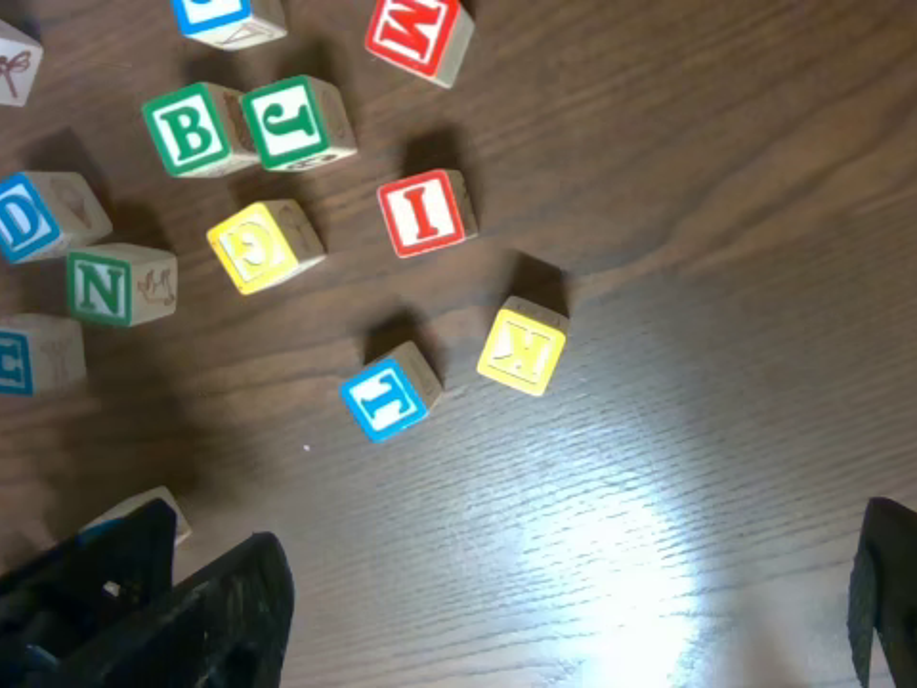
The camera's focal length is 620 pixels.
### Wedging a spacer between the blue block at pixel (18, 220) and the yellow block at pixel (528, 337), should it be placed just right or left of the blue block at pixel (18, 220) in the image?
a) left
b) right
b

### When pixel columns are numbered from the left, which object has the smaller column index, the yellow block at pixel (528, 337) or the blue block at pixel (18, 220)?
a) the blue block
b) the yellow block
a

